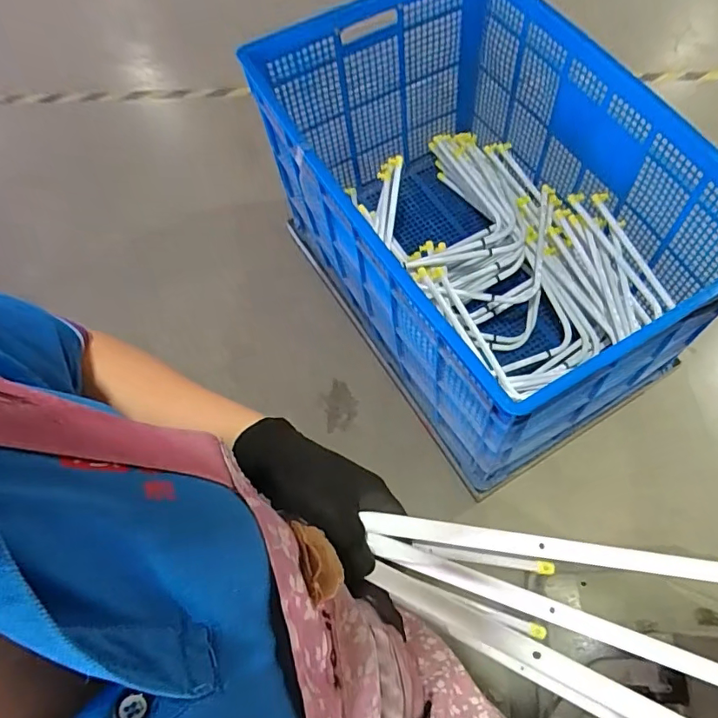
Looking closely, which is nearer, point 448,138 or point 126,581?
point 126,581

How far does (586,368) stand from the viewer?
2.583ft

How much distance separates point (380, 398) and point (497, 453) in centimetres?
78.0

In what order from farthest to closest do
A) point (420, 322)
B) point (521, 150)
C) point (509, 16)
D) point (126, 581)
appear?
1. point (521, 150)
2. point (509, 16)
3. point (420, 322)
4. point (126, 581)

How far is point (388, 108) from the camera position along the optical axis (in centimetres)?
160.5

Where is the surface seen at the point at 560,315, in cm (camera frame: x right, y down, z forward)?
(56.2, -11.6, 139.3)

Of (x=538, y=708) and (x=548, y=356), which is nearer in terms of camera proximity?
(x=538, y=708)

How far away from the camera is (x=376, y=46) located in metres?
1.410

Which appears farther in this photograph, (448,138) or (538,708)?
(448,138)

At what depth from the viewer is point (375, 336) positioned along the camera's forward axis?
1.479 m

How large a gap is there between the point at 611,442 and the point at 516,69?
1053 mm

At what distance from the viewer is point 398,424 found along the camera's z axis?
1724 millimetres

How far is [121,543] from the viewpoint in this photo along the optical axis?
0.200 metres

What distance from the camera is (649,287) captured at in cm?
128.7

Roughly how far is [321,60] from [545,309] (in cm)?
84.7

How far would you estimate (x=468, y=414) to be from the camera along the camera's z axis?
1049 millimetres

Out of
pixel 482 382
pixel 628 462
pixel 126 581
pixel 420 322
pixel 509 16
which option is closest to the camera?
pixel 126 581

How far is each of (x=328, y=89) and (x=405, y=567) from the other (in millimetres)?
1379

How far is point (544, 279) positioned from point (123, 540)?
1.350 metres

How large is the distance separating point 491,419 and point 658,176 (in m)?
0.731

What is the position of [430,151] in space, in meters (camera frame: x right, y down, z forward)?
(0.247, -0.670, 1.758)

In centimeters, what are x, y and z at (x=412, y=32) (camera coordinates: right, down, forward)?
(15.0, -83.7, 143.0)

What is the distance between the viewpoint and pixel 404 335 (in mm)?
1168
